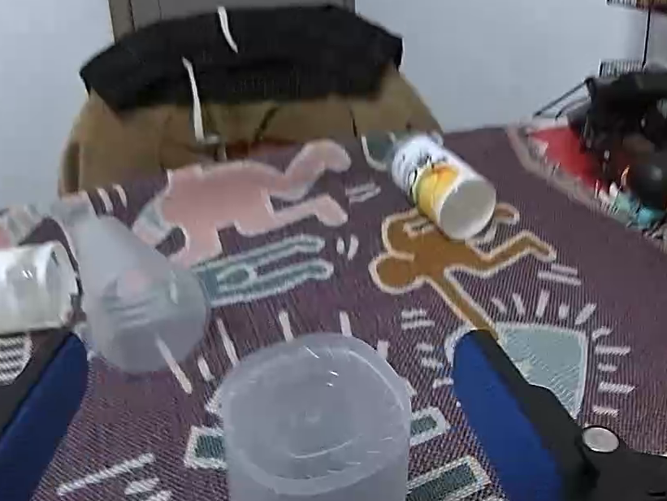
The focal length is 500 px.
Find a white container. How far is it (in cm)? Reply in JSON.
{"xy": [445, 189], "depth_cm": 42.3}
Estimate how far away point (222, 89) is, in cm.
73.0
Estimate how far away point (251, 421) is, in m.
0.129
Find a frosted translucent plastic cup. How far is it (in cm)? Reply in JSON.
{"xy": [314, 412], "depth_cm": 13.0}
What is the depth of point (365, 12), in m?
1.726
